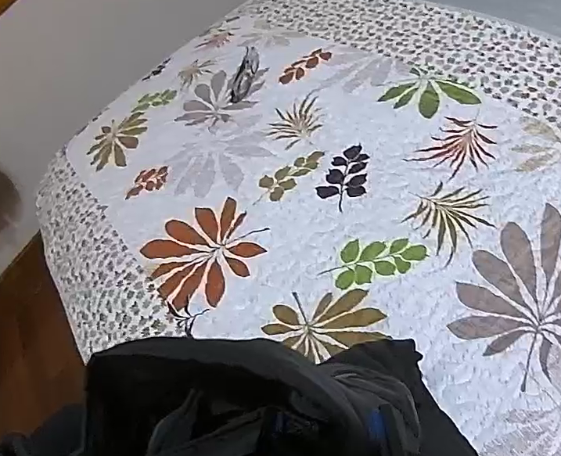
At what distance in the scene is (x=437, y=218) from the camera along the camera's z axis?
0.496 metres

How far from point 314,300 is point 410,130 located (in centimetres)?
25.8

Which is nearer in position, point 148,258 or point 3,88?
point 148,258

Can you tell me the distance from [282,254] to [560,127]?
0.365 m

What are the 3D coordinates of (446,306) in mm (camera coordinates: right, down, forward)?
(156, 73, 431)

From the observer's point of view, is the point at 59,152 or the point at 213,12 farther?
the point at 213,12

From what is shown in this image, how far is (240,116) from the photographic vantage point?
74.9cm

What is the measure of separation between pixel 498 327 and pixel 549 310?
5.2 cm

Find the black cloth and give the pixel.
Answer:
(235, 398)

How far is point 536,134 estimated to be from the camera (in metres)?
0.506

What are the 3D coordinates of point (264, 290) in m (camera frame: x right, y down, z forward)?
(-0.017, 0.068, 0.523)

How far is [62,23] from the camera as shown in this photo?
4.223 ft

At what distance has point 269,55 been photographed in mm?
833

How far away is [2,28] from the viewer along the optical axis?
1.185 meters

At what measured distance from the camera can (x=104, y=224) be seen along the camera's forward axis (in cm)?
72.6

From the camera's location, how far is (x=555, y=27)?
23.38 inches

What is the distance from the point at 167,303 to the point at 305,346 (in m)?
0.199

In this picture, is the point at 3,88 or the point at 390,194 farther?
the point at 3,88

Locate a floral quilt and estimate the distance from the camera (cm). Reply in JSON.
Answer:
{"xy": [523, 249], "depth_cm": 43.3}
